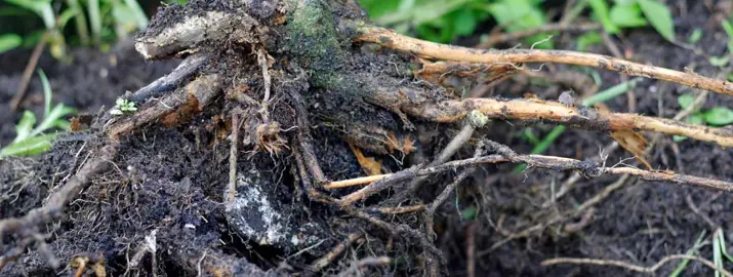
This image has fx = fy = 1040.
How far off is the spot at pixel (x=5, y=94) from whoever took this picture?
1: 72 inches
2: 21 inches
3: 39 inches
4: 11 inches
2
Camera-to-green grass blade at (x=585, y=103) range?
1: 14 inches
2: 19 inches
2
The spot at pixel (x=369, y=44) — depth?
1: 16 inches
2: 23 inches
1
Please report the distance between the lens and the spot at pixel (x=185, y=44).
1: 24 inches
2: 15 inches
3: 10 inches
2
